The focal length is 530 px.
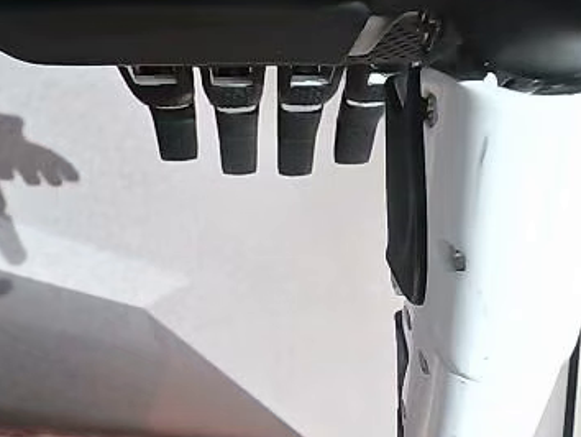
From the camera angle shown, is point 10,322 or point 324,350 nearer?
point 10,322

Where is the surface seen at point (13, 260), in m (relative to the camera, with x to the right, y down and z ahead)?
(-0.261, 0.039, 0.495)

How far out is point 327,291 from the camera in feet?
2.548

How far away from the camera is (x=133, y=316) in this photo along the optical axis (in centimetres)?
52.2

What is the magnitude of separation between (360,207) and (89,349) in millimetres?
533

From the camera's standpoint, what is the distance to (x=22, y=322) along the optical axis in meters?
0.352

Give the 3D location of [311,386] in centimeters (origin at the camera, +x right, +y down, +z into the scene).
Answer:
(2.8, 23.7, 75.8)

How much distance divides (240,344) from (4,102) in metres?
0.385

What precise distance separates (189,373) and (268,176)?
13.60 inches

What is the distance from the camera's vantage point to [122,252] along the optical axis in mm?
566

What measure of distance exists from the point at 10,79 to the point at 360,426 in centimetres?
67.6

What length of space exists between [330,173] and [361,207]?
0.085m

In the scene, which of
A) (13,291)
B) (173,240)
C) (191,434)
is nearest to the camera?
(191,434)

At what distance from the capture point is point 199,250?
2.072ft

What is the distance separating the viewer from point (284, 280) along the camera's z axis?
723 mm

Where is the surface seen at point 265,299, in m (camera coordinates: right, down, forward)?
(-0.035, 0.106, 0.699)

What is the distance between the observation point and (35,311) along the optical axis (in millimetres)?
394

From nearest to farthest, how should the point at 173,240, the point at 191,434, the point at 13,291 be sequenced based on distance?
the point at 191,434, the point at 13,291, the point at 173,240

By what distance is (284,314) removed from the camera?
72.4 cm

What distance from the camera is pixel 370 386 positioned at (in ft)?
2.773

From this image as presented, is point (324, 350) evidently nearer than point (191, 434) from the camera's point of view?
No

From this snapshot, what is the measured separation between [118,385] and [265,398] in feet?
1.378

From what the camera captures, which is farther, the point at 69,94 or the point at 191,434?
the point at 69,94
